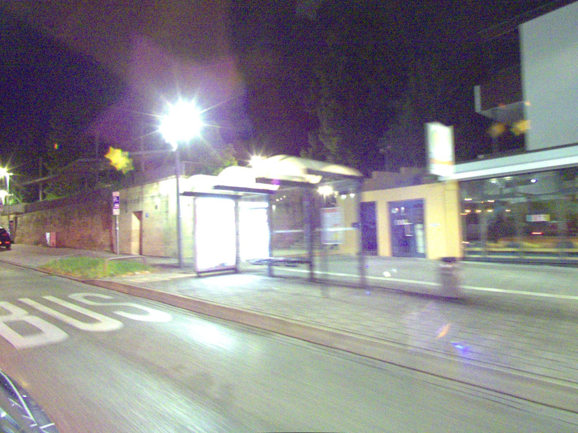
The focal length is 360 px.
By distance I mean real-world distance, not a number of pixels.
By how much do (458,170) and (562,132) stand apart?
16.1 ft

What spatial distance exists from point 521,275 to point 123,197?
59.7 ft

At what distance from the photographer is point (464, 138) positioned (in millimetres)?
21282

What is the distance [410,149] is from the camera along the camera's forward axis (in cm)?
2051

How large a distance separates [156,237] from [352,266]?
31.9 ft

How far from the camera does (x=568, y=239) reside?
1238 centimetres

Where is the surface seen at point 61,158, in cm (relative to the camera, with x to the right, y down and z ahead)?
(-3079, -765, 5018)

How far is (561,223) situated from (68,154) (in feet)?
180

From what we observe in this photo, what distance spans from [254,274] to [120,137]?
160 feet

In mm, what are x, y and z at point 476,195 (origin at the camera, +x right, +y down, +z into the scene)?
(6913, -773, 12988)

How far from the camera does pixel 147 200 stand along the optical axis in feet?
58.3

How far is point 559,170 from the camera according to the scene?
33.4 ft

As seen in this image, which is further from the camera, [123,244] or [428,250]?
[123,244]

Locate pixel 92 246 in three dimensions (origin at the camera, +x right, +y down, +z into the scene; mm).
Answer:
(-11630, 1727, 21871)

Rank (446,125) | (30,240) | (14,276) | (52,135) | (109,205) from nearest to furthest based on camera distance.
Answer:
(446,125)
(14,276)
(109,205)
(30,240)
(52,135)

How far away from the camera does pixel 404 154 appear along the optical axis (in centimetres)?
2135

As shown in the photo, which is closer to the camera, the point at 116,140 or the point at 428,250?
the point at 428,250

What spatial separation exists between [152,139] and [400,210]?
33107 mm

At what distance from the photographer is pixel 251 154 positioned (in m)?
62.5

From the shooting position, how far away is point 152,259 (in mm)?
16352

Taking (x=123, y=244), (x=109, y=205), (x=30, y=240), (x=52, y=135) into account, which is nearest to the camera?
(x=123, y=244)

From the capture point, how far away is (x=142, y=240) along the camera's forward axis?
18.0 metres
